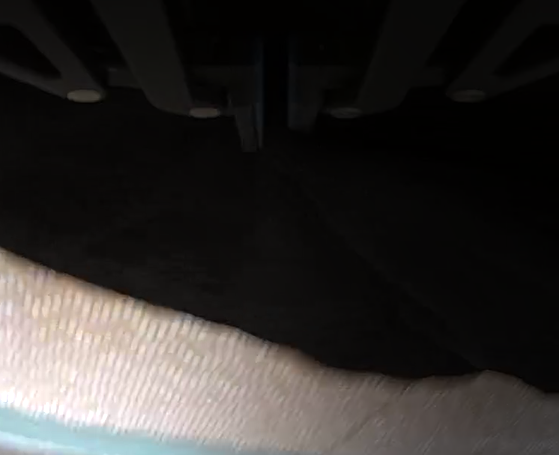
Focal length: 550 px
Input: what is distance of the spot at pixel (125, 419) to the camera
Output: about 480 millimeters
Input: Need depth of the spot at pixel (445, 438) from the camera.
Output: about 544 millimeters
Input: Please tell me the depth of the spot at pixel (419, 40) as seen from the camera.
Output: about 72 millimeters
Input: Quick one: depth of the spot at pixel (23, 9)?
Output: about 62 millimeters
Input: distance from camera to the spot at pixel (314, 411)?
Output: about 481 millimeters
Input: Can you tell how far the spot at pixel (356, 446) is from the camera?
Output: about 540 millimeters
